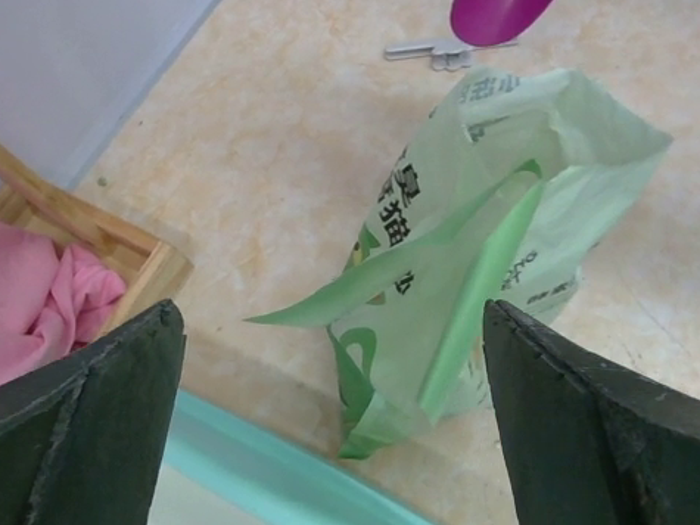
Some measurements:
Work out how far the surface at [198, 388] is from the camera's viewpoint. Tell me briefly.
The camera sees the surface at [198, 388] at a depth of 0.537 m.

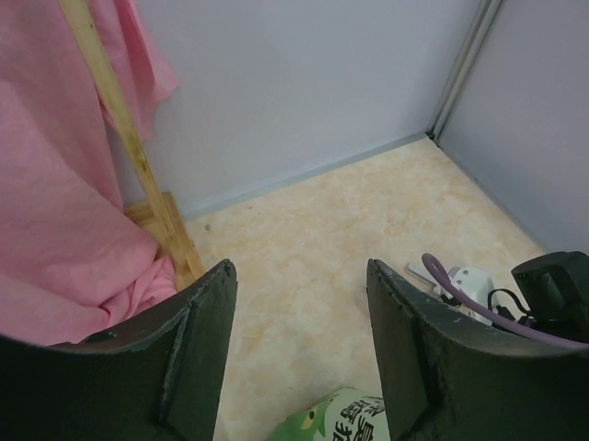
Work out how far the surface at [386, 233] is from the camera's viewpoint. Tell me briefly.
The camera sees the surface at [386, 233] at a depth of 0.670 m.

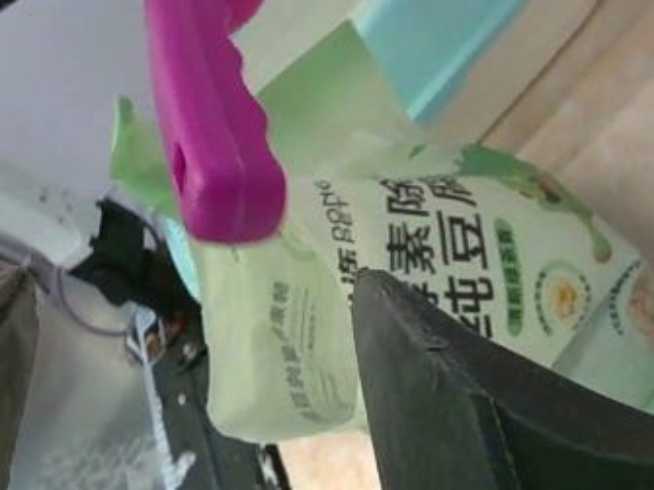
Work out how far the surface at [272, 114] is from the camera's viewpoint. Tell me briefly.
The camera sees the surface at [272, 114] at a depth of 0.413 m.

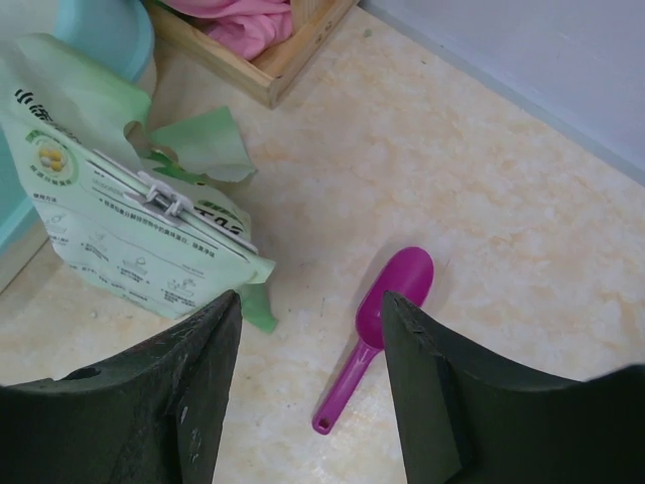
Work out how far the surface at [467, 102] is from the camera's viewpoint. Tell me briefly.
The camera sees the surface at [467, 102] at a depth of 0.528 m.

